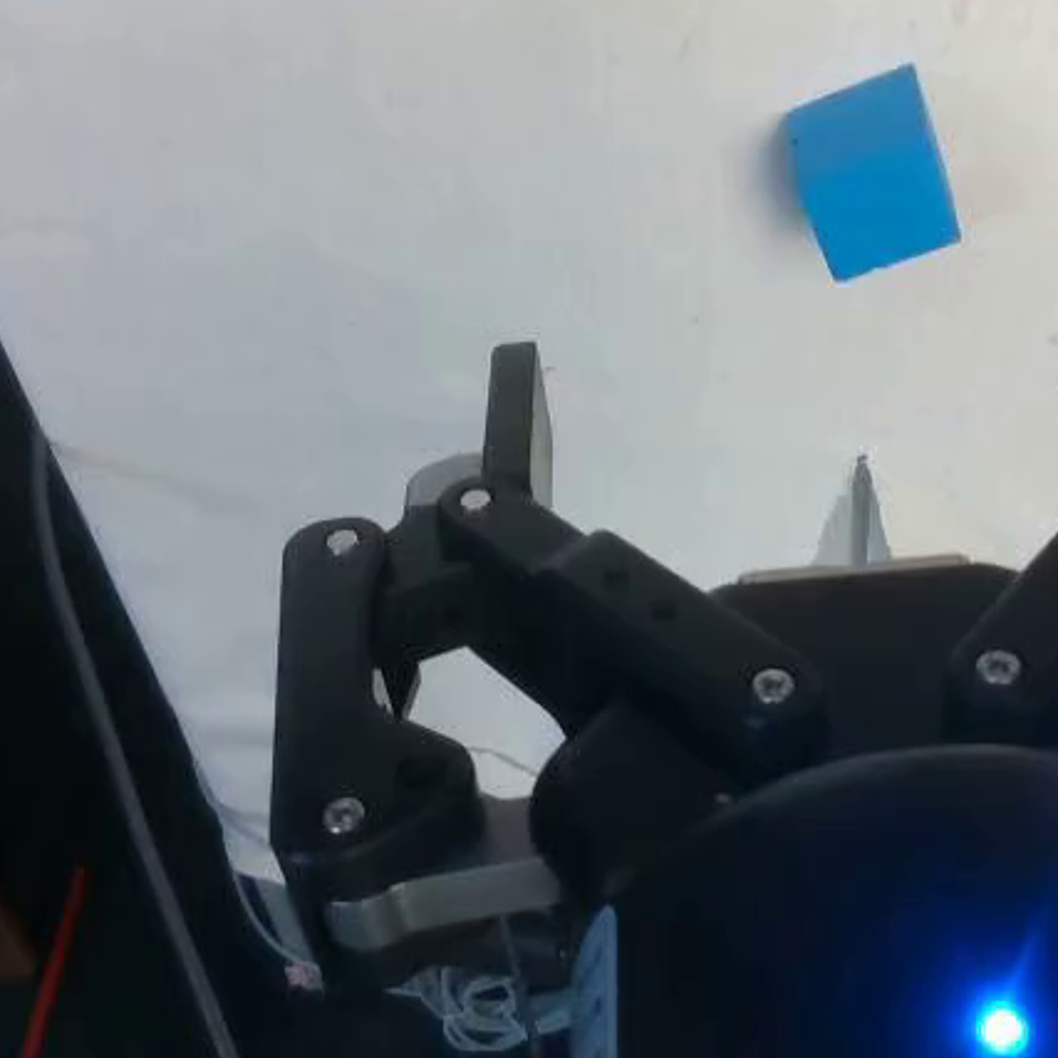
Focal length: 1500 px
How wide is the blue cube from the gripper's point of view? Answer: 5.0 cm
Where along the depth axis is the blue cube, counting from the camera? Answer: 53.9 cm
